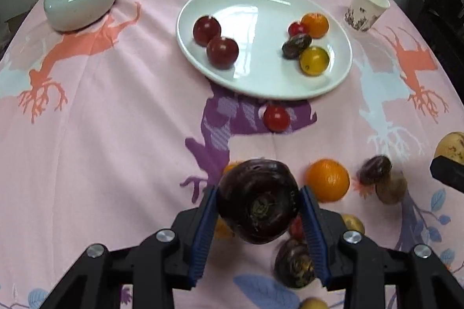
Comparing how far the dark purple fruit seen at column 258, row 192 and the dark brown fruit seen at column 377, row 167 are from the camera, the farther is the dark brown fruit.
The true width of the dark purple fruit seen at column 258, row 192 is 40 mm.
Of the stripy yellow fruit seen at column 455, row 146 and the white plate, the lower depth value goes to the stripy yellow fruit.
Between the stripy yellow fruit seen at column 455, row 146 and the dark brown fruit seen at column 377, row 167, the distance is 107 mm.
